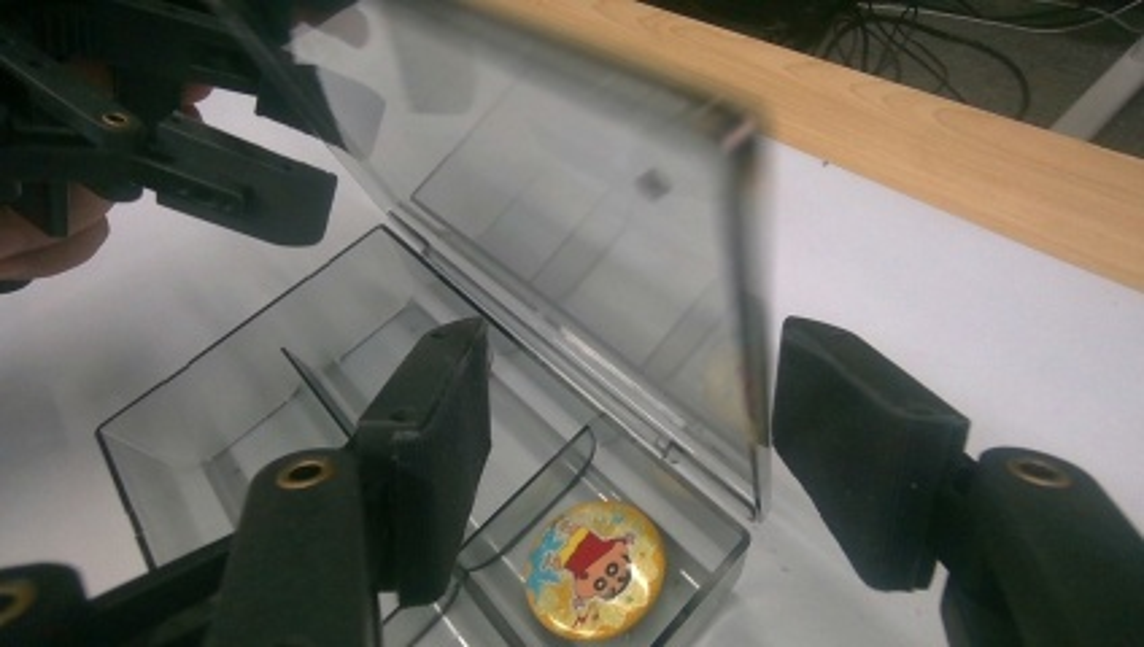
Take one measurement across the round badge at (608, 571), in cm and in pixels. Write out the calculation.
Physical span ≈ 4.1 cm
Opposite edges: (527, 571), (662, 571)
Apparent span = 662 - 527 = 135 px
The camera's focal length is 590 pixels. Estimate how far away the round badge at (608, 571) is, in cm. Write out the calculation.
Depth = focal length · physical span / apparent span = 590 · 4.1 / 135 = 17.9 cm
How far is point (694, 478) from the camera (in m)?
0.157
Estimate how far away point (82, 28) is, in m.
0.167
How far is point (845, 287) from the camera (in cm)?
23.4
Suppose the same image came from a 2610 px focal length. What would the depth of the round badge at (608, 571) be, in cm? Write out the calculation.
Depth = focal length · physical span / apparent span = 2610 · 4.1 / 135 = 79.3 cm
